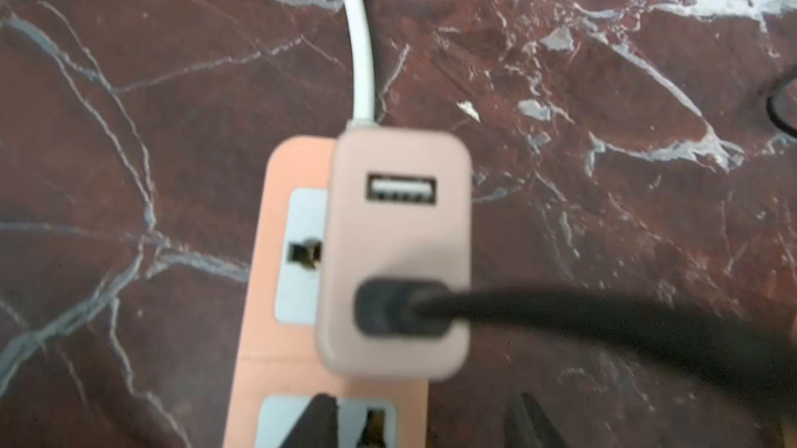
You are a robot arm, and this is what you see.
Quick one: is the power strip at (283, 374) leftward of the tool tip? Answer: Yes
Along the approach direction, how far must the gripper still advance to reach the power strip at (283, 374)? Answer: 1.1 centimeters
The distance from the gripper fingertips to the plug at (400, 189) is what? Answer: 5.3 centimeters
